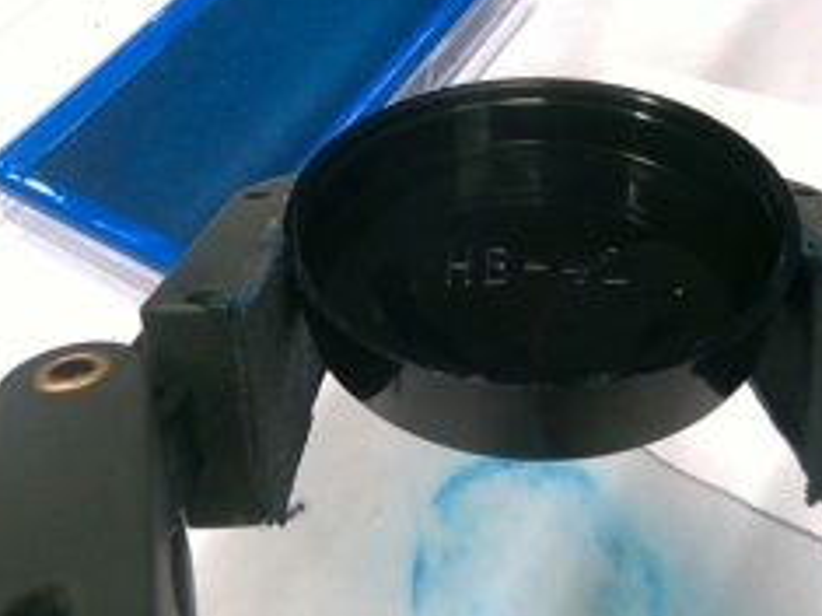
Prompt: I'm about to grab the round black plastic cap. How wide is it? [millimetres] Tell me briefly.
Response: Around 55 mm across.

Prompt: Distance of the round black plastic cap from the lens? [millimetres] Tell me briefly.
Response: Roughly 102 mm.

